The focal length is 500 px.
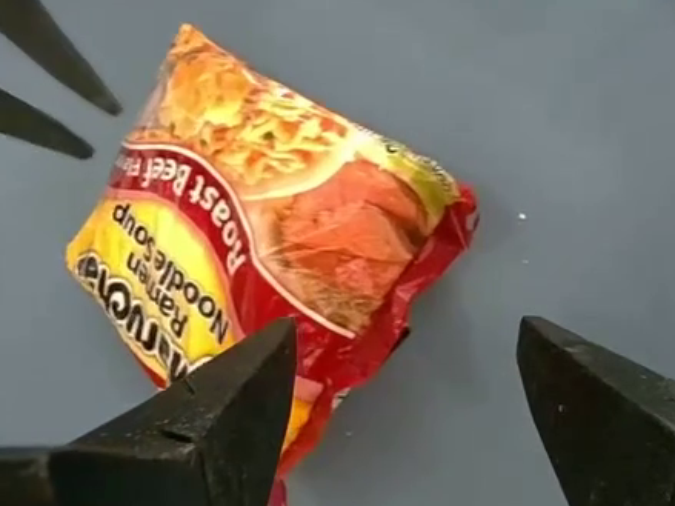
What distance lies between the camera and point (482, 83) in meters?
0.152

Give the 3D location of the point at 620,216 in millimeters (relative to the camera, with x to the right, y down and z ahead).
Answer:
(75, -10, 127)

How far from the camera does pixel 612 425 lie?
72mm

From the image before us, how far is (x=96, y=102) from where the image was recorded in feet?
0.524

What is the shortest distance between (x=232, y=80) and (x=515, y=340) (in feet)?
0.363

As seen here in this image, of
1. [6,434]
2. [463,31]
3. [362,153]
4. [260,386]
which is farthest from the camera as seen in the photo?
[6,434]

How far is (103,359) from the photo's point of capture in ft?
0.688

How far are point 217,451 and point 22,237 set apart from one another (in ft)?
0.768

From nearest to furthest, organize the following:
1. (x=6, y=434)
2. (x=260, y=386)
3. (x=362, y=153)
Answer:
1. (x=260, y=386)
2. (x=362, y=153)
3. (x=6, y=434)

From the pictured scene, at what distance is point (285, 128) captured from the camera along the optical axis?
5.35 inches

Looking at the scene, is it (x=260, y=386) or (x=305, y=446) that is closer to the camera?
(x=260, y=386)

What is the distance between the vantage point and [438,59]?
0.528ft

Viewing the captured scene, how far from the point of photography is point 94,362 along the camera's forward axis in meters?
0.212

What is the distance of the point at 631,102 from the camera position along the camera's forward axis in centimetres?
13.1

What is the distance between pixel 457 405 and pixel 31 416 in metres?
0.189

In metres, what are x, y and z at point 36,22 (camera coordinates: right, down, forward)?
(-0.085, -0.066, 0.148)

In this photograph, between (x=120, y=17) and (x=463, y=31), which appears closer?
(x=463, y=31)

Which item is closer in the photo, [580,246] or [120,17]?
[580,246]

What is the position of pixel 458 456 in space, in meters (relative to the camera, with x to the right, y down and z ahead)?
(0.034, 0.056, 0.137)

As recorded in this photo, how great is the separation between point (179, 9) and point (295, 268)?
0.523 ft

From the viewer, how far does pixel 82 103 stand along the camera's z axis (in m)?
0.246

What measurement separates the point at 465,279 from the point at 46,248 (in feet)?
0.645

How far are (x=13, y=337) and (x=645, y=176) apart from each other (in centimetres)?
26.4
